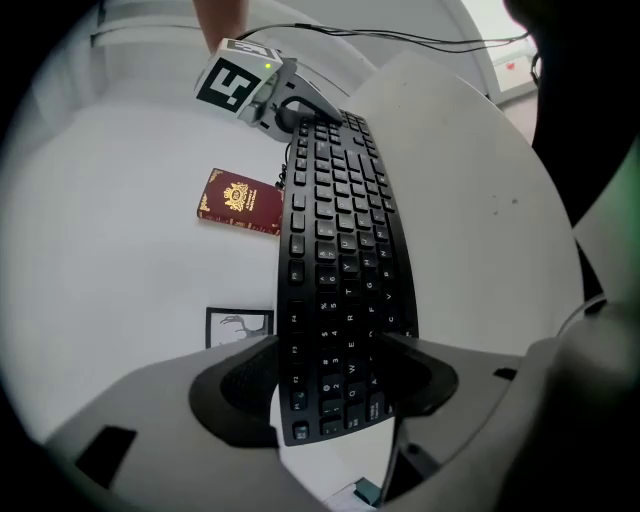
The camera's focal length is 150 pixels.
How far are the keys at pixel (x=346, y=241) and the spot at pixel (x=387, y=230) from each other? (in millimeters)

42 mm

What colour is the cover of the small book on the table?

The cover is dark red with gold decoration.

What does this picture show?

A wide-angle view from a gripper shows a white table with a long keyboard, a small ornate book and a framed picture, while another gripper with a black-and-white marker touches the far end of the keyboard.

